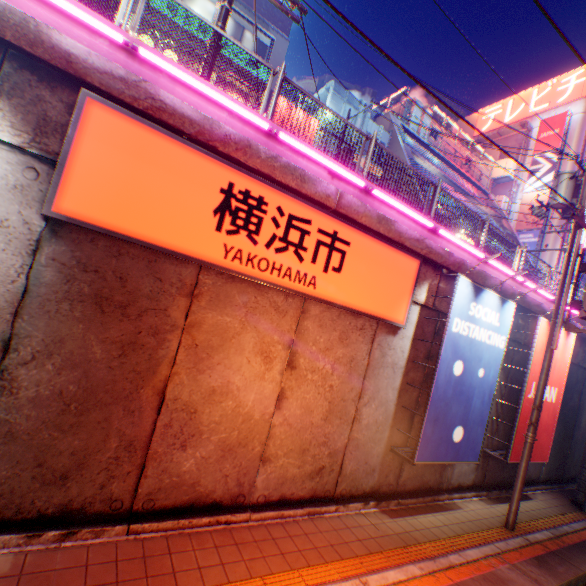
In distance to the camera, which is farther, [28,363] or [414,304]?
[414,304]

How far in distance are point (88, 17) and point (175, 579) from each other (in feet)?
24.5

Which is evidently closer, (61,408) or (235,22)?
(61,408)

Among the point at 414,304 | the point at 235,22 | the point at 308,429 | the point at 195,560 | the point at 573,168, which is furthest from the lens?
the point at 573,168

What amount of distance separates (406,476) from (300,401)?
406 centimetres

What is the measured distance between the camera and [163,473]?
501 cm

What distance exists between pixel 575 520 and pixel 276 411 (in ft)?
35.2

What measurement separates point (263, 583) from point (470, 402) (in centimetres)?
612

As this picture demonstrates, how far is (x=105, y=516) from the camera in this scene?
15.3 feet

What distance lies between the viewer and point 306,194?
18.8ft

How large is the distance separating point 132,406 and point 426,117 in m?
35.1

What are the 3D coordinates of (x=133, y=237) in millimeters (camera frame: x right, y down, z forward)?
(-2205, -762, 4496)

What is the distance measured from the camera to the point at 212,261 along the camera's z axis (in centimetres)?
505

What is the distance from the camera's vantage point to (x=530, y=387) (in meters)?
9.33

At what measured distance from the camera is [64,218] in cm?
411

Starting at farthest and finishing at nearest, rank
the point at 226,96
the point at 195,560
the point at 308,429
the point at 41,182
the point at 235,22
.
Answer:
the point at 235,22 → the point at 308,429 → the point at 226,96 → the point at 195,560 → the point at 41,182

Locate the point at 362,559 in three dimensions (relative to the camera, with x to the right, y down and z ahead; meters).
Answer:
(1.21, 4.61, 5.38)

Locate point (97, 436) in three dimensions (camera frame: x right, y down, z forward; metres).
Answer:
(-2.78, 2.05, 4.55)

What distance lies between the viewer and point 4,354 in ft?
13.1

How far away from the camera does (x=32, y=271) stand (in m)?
4.10

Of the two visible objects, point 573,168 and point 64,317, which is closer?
point 64,317

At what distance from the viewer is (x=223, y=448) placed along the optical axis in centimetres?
548

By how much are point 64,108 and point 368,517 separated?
8.86 m
